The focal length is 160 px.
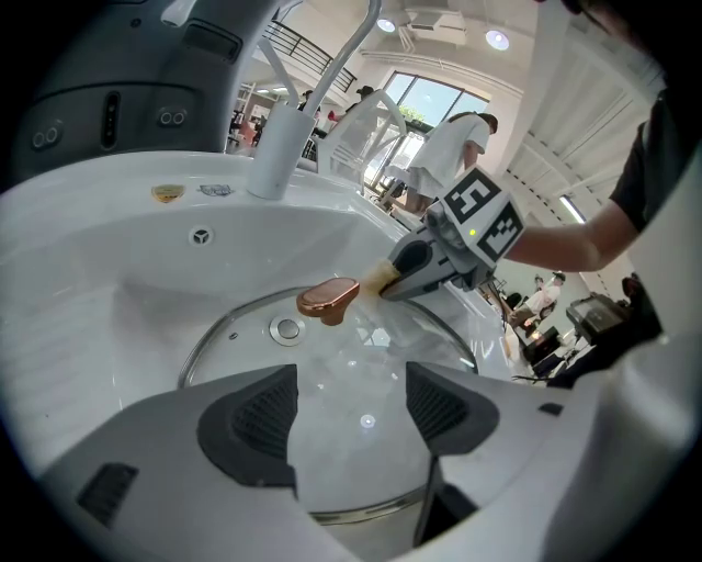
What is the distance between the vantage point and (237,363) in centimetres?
18.5

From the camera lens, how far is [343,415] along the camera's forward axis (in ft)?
0.67

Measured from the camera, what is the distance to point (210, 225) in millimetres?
141

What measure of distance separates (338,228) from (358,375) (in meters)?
0.27

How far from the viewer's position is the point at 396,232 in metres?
0.34

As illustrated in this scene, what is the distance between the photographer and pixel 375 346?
1.033 ft

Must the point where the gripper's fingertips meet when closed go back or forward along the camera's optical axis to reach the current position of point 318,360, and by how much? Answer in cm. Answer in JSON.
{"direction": "forward", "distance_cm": 14.2}

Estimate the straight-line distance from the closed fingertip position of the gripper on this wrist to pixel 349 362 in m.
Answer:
0.19

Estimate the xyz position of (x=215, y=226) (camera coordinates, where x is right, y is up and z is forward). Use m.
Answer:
(-0.149, 0.058, 0.146)

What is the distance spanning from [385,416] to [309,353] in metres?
0.17

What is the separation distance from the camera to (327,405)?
20.5 centimetres

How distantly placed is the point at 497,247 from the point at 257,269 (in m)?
0.31

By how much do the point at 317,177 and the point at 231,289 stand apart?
0.27 m

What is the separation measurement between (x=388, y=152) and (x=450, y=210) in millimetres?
5570

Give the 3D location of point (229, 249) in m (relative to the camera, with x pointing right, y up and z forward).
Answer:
(-0.150, 0.037, 0.176)

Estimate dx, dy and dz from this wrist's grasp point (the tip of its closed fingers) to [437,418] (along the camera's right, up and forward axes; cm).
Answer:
(3.0, -0.8, -5.5)

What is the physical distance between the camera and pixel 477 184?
0.451 ft

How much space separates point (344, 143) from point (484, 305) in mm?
881

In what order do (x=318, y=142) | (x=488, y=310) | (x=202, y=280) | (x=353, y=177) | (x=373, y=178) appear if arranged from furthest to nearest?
(x=373, y=178) → (x=353, y=177) → (x=318, y=142) → (x=488, y=310) → (x=202, y=280)

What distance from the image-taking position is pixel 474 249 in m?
0.14

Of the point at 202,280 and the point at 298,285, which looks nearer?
the point at 202,280

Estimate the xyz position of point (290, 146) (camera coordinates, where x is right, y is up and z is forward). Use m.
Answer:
(-0.070, 0.154, 0.153)

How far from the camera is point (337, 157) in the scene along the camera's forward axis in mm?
714

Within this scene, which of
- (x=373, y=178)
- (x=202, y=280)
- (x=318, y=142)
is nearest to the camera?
(x=202, y=280)

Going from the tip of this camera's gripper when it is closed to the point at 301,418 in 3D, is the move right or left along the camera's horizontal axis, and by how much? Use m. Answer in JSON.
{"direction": "left", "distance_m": 0.074}

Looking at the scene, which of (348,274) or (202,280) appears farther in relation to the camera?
(348,274)

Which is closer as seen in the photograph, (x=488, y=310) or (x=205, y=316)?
(x=205, y=316)
